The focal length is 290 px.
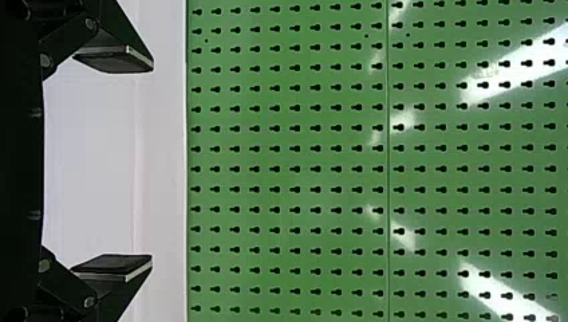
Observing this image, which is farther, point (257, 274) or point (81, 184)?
point (257, 274)

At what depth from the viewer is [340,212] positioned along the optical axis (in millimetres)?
695

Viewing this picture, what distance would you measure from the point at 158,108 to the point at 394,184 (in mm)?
569

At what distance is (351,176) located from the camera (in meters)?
0.69

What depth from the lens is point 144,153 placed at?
60.3cm

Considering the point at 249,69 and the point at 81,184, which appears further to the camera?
the point at 249,69

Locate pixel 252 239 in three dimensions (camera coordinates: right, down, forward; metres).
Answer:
(-0.080, 0.185, 0.706)

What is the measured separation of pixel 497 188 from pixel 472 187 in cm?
5.8

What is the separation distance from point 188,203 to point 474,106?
0.73 meters

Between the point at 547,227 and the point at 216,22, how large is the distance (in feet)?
3.04

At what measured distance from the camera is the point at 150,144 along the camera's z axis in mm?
632

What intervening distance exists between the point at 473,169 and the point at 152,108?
74.9cm

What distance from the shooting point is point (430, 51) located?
688mm

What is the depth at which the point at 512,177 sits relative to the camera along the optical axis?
2.182ft

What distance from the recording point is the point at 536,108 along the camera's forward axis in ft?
2.19

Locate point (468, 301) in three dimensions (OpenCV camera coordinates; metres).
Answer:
(0.424, 0.319, 0.664)

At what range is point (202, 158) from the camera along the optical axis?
720 millimetres

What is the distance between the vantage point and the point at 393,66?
2.275 ft

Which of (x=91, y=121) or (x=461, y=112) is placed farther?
(x=461, y=112)

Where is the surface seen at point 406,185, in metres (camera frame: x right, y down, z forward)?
(0.286, 0.052, 0.682)

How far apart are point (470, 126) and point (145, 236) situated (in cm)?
77.0
